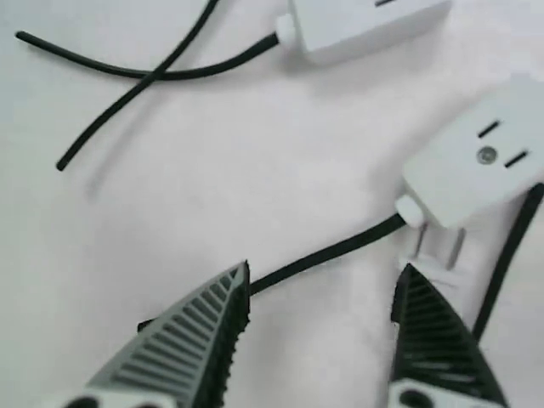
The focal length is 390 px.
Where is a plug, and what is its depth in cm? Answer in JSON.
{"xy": [338, 30], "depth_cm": 11.9}
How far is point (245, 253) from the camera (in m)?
0.14
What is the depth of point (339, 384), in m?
0.15
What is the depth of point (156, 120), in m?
0.14
